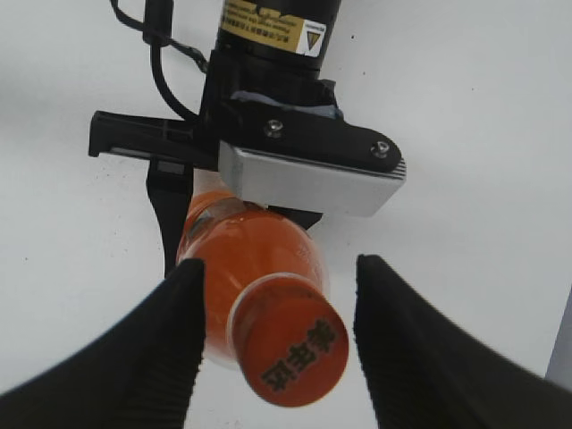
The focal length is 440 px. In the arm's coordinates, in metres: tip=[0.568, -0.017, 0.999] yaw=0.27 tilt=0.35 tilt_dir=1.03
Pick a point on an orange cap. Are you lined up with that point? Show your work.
Orange cap: at (290, 349)
Where the gripper would land: (283, 290)
Offset right in the image ≈ -0.002 m
Offset up in the image ≈ -0.011 m
Image right, in the arm's axes = (cos(yaw), sin(yaw)) = (cos(0.27), sin(0.27)) = (0.964, 0.267)
Image up, in the arm's axes = (-sin(yaw), cos(yaw)) = (-0.267, 0.964)
Move = offset right · image right + offset up · image up = -0.002 · (0.964, 0.267) + (-0.011) · (-0.267, 0.964) = (0.001, -0.011) m
New position = tip + move = (0.568, -0.017) + (0.001, -0.011) = (0.569, -0.028) m
Length of the move = √(0.001² + (-0.011)²) = 0.011 m
Lined up (within 0.02 m)? 0.011 < 0.02, so yes
